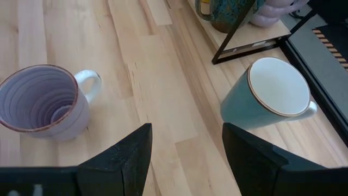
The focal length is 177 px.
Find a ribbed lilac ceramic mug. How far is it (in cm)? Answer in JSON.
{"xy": [41, 103], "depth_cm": 25.5}
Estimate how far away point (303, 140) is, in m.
0.353
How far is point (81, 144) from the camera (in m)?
0.282
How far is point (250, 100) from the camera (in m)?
0.249
